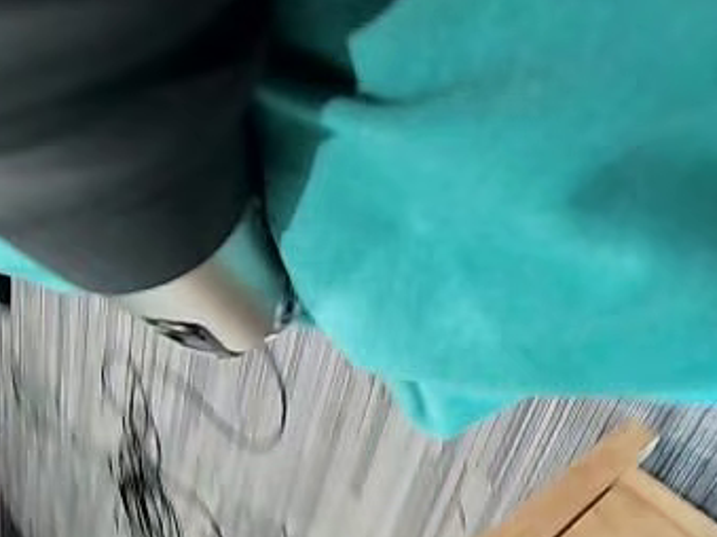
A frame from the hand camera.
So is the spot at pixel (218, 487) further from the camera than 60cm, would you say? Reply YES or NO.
YES
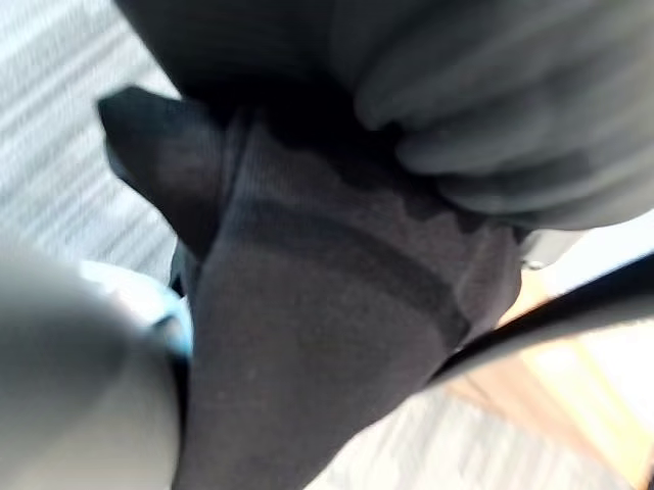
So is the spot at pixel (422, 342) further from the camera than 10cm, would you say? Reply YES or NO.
NO
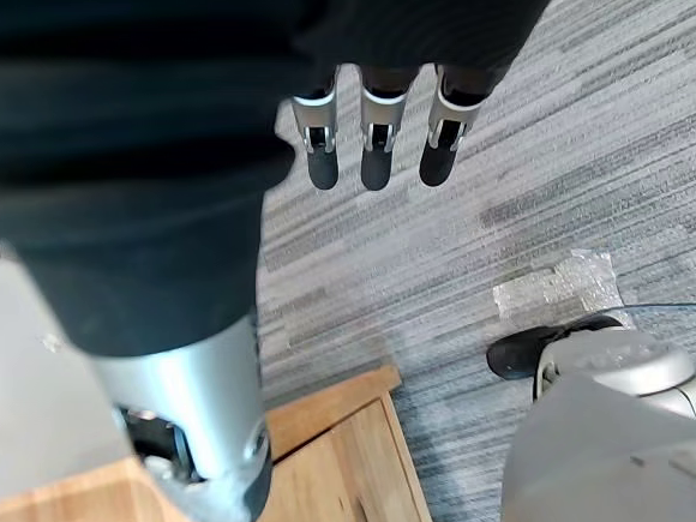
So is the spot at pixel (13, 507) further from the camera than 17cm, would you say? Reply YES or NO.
YES
